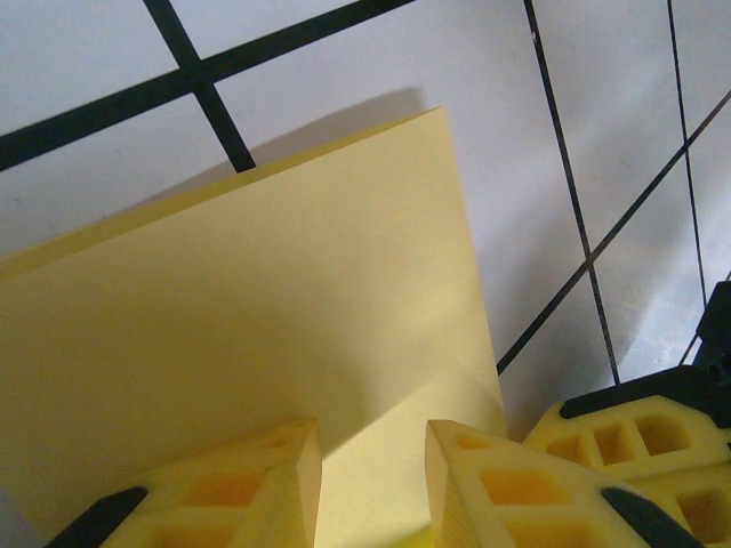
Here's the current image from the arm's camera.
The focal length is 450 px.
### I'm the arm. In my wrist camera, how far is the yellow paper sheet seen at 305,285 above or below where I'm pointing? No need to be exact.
Move 0.03m up.

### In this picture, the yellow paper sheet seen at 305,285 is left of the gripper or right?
I'd say left.

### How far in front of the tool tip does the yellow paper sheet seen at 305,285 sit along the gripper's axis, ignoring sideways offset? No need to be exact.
0.01m from the fingertips.

